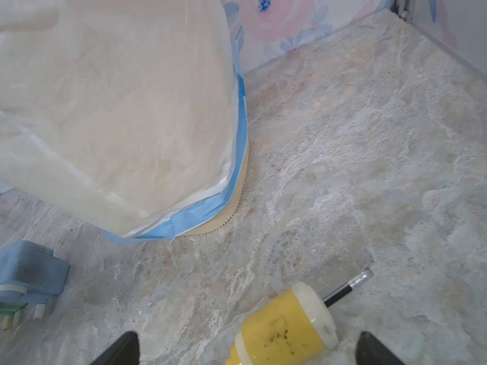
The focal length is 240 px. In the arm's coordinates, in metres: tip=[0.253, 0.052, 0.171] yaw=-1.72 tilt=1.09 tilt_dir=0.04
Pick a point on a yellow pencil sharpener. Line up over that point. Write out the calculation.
Yellow pencil sharpener: at (282, 342)
Spot straight below the gripper: (296, 360)
Gap right in the picture ≈ -0.008 m
Gap up in the picture ≈ 0.010 m
Picture right, in the arm's axes = (cos(yaw), sin(yaw)) = (cos(-1.72), sin(-1.72)) = (-0.149, -0.989)
Picture up, in the arm's axes = (-sin(yaw), cos(yaw)) = (0.989, -0.149)
Move = gap right · picture right + gap up · picture up = -0.008 · (-0.149, -0.989) + 0.010 · (0.989, -0.149) = (0.011, 0.006) m
Goal = tip + move = (0.253, 0.052) + (0.011, 0.006) = (0.264, 0.058) m
Length of the move = √(0.011² + 0.006²) = 0.013 m
Lined up before the move (within 0.02 m)? 0.013 < 0.02, so yes
